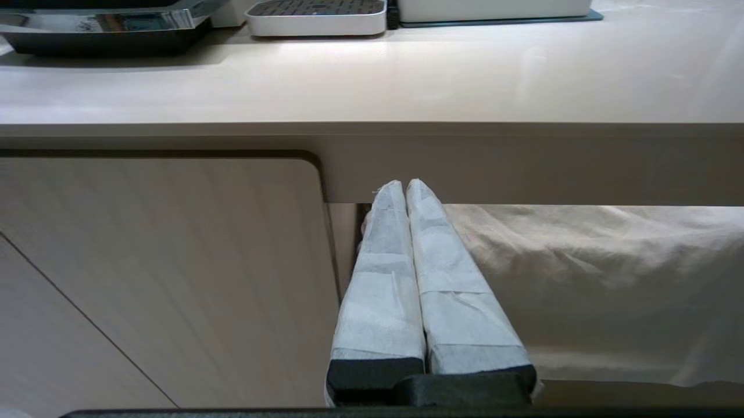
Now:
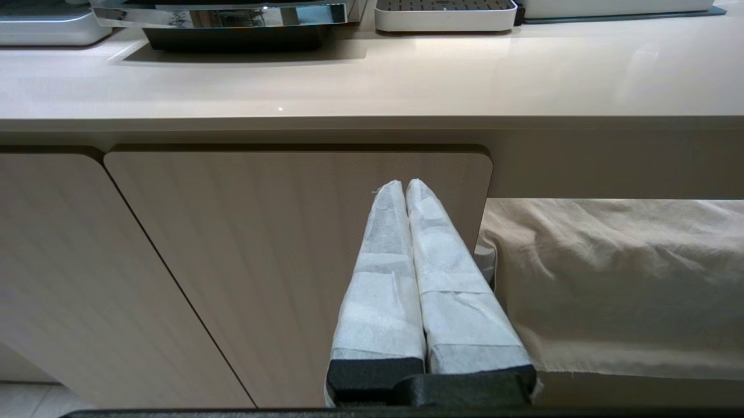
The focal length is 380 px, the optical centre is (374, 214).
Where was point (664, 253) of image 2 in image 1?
[562, 256]
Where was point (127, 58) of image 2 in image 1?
out of view
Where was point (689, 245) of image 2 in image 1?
[586, 249]
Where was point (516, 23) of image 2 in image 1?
[390, 27]
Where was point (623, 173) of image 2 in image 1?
[455, 179]
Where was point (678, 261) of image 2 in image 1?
[576, 264]
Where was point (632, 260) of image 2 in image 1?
[531, 264]
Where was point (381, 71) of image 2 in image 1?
[227, 77]
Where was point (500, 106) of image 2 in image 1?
[317, 113]
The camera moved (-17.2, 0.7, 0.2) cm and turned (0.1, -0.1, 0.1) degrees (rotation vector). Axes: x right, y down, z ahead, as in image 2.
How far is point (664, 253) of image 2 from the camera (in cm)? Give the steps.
Same point in image 1: (562, 256)
Lens distortion: small
Without the rotation = (562, 256) rotated by (-0.1, 0.1, -0.1) degrees = (563, 256)
Shift in x = 563 - 664 = -101 px
Pixels from centre = 563 - 374 = 189 px
Depth = (focal length × move right - pixels from centre × move ahead) / shift = (380 × (-17.2) - 189 × 0.2) / (-101) = (-6536 - 37.8) / (-101) = -6573.8 / (-101) = 65.1 cm
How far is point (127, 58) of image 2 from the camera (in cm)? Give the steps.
Same point in image 1: out of view, so can't triangulate
Estimated depth ≈ 47.7 cm
